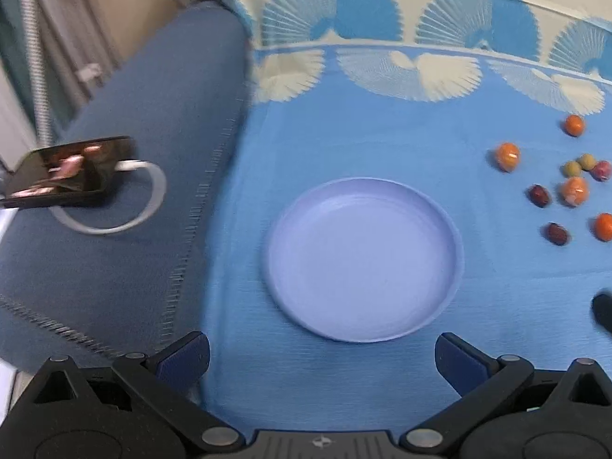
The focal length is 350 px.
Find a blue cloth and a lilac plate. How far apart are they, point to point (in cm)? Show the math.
Blue cloth: at (525, 292), depth ~ 33.1 cm
Lilac plate: at (364, 258), depth ~ 37.2 cm
Difference in the image plane ~ 17.9 cm
Depth difference = 37.2 - 33.1 = 4.1 cm
Straight-line distance = sqrt(difference in the image plane**2 + depth difference**2) = sqrt(17.9**2 + 4.1**2) = 18.4 cm
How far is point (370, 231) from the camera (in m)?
0.389
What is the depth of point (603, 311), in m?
0.121
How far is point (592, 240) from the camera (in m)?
0.353
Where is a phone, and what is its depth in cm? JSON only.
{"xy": [71, 174], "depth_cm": 25.1}
